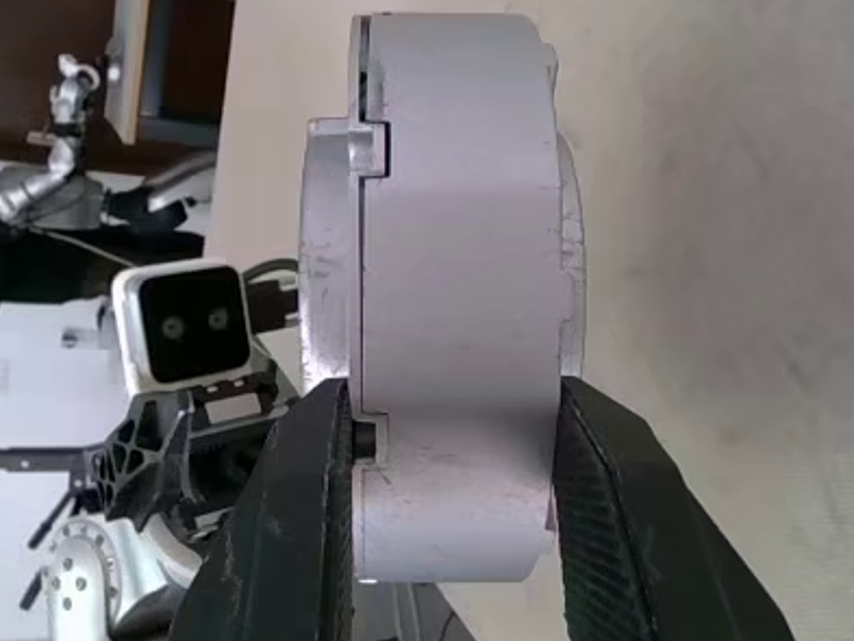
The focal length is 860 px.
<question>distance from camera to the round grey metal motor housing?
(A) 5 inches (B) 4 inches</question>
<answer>B</answer>
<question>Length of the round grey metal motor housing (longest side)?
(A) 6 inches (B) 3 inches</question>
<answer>B</answer>
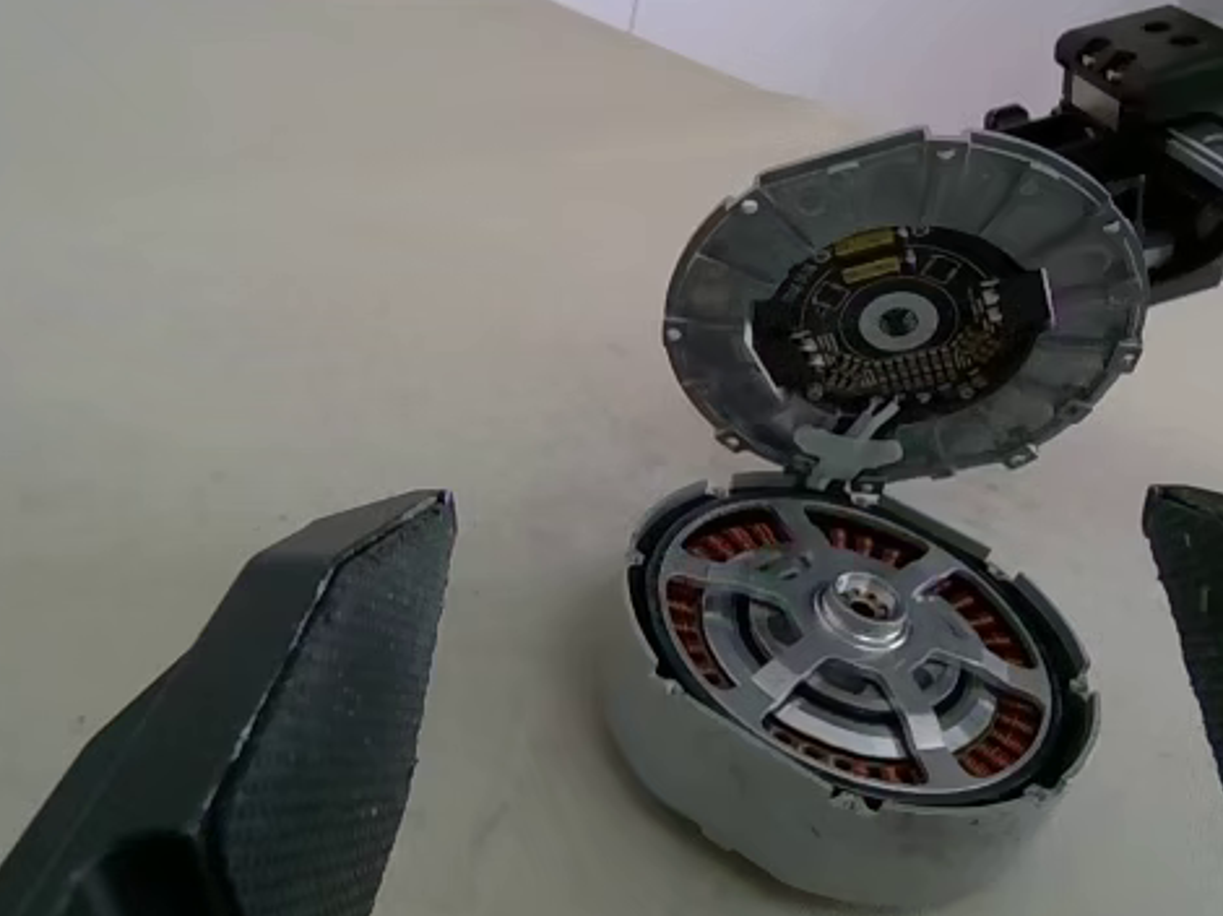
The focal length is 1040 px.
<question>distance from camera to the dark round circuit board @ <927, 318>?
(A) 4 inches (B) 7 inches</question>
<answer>B</answer>
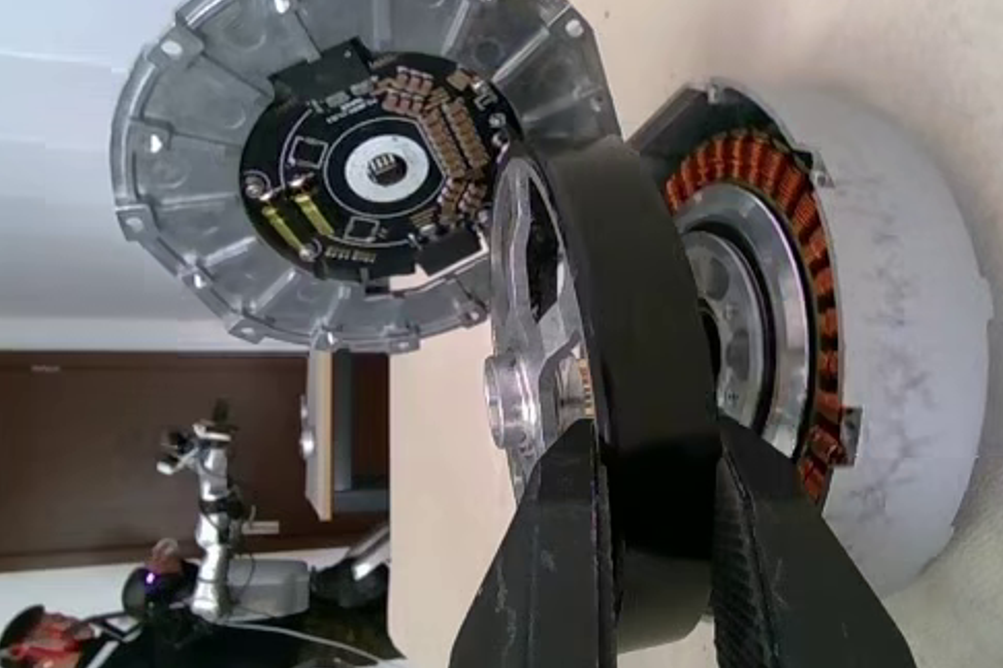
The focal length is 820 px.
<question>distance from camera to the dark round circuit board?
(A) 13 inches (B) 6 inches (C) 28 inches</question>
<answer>B</answer>
